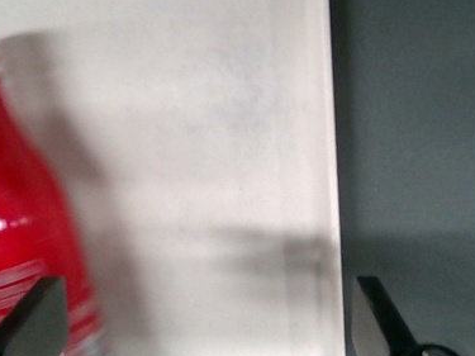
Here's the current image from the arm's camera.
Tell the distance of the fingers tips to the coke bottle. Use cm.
8.5 cm
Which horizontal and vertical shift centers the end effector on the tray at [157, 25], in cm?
2.3 cm left, 8.5 cm up
